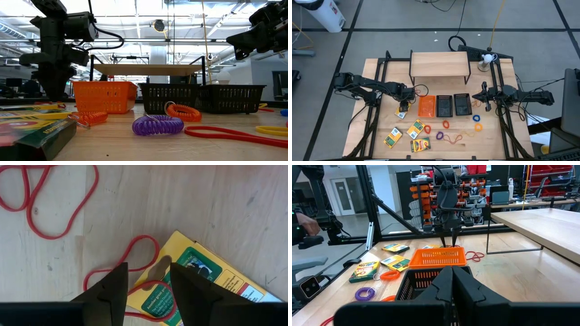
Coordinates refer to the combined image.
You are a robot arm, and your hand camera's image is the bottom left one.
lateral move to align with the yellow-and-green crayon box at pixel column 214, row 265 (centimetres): 5.3 right
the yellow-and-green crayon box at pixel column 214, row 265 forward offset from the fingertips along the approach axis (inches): 0.5
